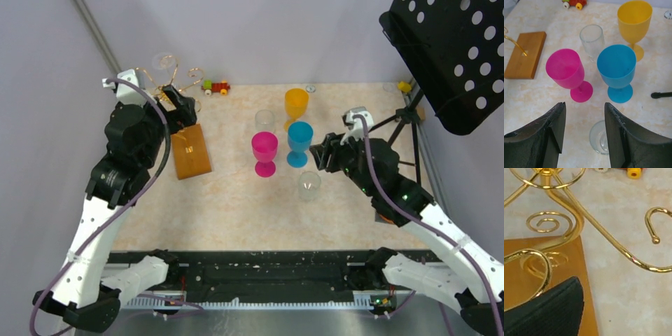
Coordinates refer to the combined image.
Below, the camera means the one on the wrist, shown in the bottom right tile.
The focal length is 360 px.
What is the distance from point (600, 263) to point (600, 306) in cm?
7.5

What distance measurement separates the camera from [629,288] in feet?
1.93

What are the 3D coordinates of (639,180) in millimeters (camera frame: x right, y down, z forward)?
(102, -142, 702)

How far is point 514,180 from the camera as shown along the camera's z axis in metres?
0.67

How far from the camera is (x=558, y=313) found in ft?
0.42

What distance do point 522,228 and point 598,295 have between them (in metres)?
0.17

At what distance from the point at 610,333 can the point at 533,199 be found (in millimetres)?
267

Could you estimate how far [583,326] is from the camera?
53.3 cm

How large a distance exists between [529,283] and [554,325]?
17.34 inches

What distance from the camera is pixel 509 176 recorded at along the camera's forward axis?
2.202ft

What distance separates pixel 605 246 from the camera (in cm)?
62.6

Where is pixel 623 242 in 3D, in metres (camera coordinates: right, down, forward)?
(0.063, -0.017, 0.629)

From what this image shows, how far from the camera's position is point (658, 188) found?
0.70 metres

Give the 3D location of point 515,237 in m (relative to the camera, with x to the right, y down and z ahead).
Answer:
(-0.108, -0.023, 0.614)

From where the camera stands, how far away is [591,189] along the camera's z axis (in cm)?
67.9

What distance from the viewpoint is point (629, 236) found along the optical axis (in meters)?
0.64
